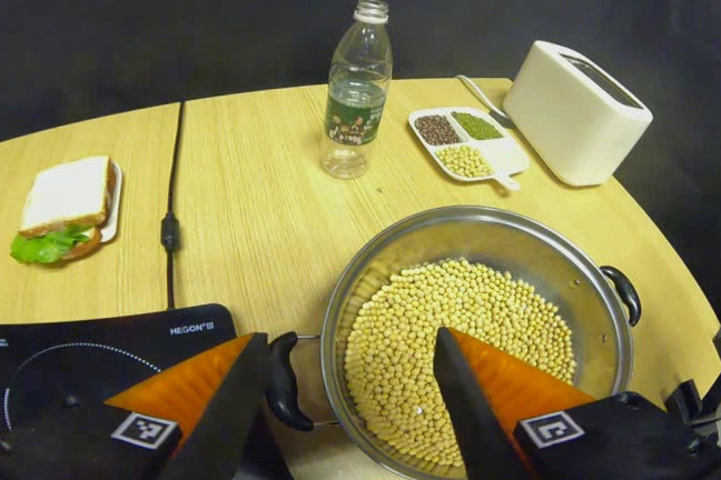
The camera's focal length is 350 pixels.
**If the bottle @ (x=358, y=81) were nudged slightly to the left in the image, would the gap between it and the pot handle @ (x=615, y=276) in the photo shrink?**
no

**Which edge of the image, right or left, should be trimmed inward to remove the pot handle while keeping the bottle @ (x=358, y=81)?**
right

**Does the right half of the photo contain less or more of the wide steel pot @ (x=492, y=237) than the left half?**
more

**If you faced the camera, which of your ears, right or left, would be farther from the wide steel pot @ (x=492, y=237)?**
right

